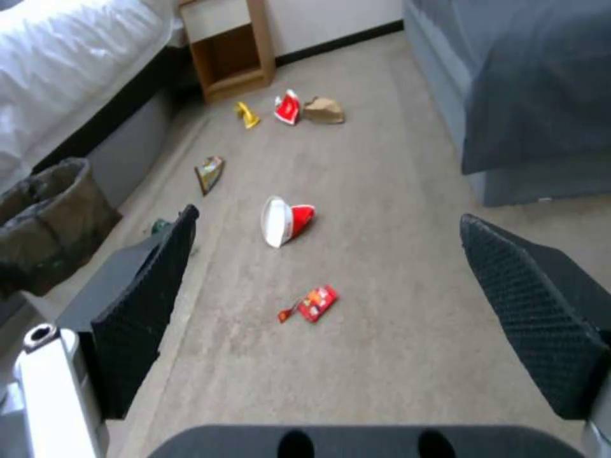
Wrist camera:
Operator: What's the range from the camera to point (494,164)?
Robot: It's 59.1 cm away.
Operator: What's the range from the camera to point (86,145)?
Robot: It's 109.0 cm away.
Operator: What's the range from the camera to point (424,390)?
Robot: It's 46.9 cm away.
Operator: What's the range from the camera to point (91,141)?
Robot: It's 111.4 cm away.
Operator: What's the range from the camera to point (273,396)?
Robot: It's 52.5 cm away.
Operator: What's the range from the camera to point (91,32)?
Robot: It's 111.0 cm away.
